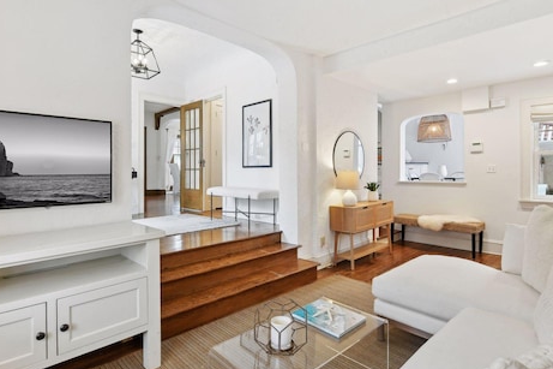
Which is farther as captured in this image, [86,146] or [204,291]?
[204,291]

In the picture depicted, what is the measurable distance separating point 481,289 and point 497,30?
2230 millimetres

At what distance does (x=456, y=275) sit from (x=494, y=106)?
3506 millimetres

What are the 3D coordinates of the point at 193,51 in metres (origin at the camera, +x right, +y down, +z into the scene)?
(-1.23, -1.97, 4.69)

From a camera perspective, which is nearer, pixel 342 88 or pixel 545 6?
pixel 545 6

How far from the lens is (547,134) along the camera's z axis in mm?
4426

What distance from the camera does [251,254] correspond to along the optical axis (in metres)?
3.60

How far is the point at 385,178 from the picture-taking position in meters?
5.96

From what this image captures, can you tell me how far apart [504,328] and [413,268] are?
2.67 ft

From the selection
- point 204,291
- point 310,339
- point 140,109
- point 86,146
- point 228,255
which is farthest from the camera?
point 140,109

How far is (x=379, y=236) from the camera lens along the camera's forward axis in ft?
19.6

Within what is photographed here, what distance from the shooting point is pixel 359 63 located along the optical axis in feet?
12.3

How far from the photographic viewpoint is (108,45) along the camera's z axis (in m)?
2.36

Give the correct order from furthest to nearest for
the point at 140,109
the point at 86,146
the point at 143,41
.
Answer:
the point at 140,109 > the point at 143,41 > the point at 86,146

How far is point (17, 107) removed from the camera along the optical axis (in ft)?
6.63

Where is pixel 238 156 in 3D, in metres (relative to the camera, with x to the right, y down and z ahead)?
(-0.63, -0.46, 5.25)

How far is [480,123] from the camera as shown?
4.85 meters

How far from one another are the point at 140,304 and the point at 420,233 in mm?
4842

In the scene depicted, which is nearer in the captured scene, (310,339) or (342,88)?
(310,339)

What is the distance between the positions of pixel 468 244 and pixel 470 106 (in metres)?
2.09

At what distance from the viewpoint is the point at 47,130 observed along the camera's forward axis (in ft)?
6.90

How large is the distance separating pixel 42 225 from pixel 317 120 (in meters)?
3.00

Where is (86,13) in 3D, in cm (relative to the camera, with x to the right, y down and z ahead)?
(-136, -123, 227)
